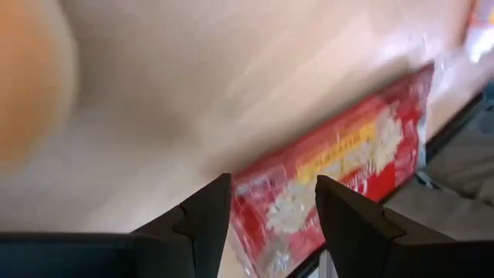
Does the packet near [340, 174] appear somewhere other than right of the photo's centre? no
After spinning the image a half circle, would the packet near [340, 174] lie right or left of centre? left
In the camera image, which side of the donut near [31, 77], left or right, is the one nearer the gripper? right
